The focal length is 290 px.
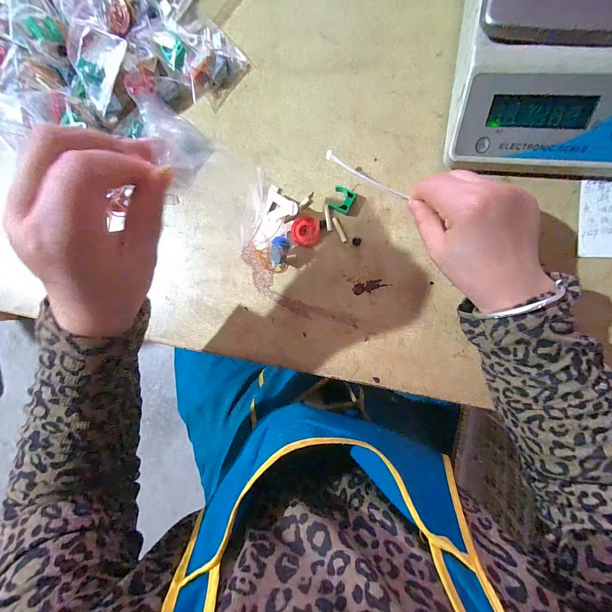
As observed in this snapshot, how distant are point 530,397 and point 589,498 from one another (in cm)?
8.7

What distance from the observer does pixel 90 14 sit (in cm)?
31.9

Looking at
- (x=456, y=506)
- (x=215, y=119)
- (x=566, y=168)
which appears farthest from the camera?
(x=215, y=119)

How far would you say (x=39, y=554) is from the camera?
0.21m

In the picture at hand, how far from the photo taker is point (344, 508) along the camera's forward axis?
247 millimetres

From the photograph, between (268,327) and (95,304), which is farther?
(268,327)

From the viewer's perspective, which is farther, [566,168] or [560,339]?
[566,168]

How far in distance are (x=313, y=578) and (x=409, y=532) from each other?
0.260 ft

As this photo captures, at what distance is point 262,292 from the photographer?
1.131 ft

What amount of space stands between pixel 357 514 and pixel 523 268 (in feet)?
0.78

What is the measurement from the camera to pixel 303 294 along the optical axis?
338 mm

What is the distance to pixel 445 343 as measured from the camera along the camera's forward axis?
31.7 cm

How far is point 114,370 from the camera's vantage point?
0.23m

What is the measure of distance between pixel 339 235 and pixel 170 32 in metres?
0.30

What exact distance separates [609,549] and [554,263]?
0.782 feet

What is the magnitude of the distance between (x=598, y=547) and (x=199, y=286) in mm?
417

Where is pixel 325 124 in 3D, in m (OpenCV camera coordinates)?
(0.022, -0.206, 0.329)

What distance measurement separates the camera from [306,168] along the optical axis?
0.33 metres

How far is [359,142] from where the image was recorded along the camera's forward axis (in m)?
0.32

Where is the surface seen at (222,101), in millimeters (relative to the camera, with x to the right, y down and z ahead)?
(-99, -242, 344)

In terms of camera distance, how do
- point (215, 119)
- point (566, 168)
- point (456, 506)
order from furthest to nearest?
point (215, 119), point (566, 168), point (456, 506)

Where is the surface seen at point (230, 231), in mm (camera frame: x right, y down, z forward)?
(-90, -88, 343)
